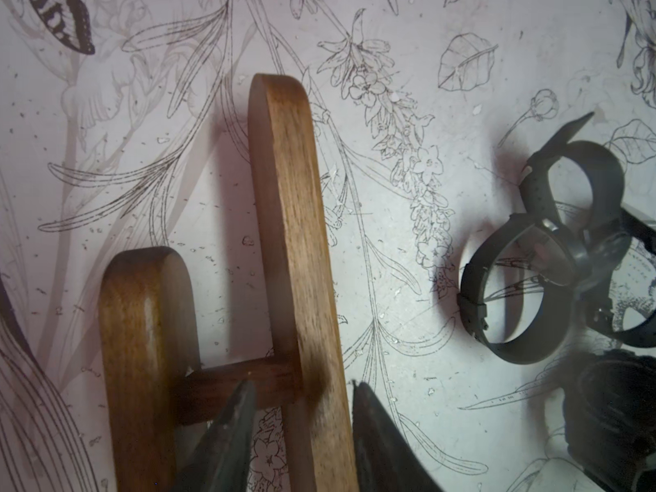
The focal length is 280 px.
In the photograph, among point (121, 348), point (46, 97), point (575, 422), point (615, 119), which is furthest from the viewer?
point (615, 119)

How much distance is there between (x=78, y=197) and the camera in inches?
5.27

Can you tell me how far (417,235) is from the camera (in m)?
0.174

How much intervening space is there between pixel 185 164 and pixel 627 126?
0.965 ft

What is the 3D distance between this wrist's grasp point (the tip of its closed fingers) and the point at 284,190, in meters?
0.071

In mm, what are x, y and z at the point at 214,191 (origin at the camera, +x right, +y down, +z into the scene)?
(-64, -29, 149)

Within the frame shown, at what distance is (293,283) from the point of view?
10.7 cm

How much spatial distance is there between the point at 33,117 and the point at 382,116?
0.191 m

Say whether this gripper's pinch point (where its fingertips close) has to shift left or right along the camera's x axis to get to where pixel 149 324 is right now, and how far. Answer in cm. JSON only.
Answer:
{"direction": "left", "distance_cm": 5.9}

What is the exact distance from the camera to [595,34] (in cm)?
20.5

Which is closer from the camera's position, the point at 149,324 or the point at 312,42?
the point at 149,324

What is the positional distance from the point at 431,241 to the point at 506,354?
0.071 metres

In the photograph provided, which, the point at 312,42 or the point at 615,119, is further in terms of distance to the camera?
the point at 615,119

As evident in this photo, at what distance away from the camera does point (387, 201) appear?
0.170 metres

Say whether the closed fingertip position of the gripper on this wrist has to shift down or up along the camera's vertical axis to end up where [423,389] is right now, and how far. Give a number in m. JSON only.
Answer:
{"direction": "down", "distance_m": 0.032}

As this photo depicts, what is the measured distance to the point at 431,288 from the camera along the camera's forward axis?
0.175 meters

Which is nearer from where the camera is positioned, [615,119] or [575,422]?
[575,422]

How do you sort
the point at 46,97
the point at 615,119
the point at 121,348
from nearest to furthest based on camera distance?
1. the point at 121,348
2. the point at 46,97
3. the point at 615,119

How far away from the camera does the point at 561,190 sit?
7.73 inches

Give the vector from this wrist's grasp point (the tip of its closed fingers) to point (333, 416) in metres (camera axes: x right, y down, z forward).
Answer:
(0.010, 0.015, 0.016)

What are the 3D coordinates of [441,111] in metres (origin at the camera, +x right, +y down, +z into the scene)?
(0.070, -0.079, 0.179)

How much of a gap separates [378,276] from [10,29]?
0.234 meters

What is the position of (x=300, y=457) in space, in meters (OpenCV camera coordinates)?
(-0.013, 0.089, 0.125)

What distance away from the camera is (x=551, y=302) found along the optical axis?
174 mm

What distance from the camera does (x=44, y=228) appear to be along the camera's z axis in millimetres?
130

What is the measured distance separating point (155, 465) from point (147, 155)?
0.134 metres

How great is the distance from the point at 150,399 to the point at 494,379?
19.0 centimetres
